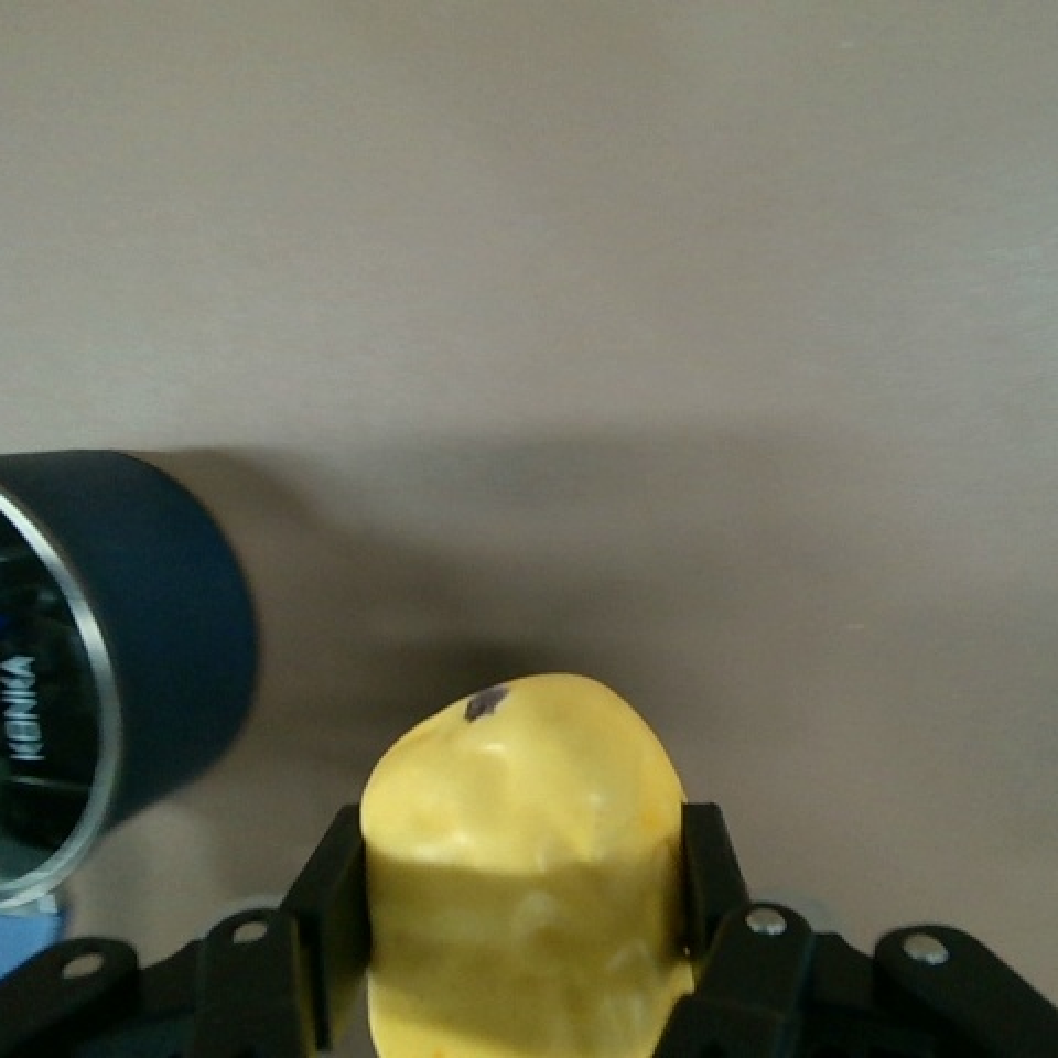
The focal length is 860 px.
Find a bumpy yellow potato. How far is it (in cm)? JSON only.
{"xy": [521, 816], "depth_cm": 12.8}
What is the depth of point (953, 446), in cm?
27.6
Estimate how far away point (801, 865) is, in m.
0.310
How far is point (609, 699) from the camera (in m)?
0.150
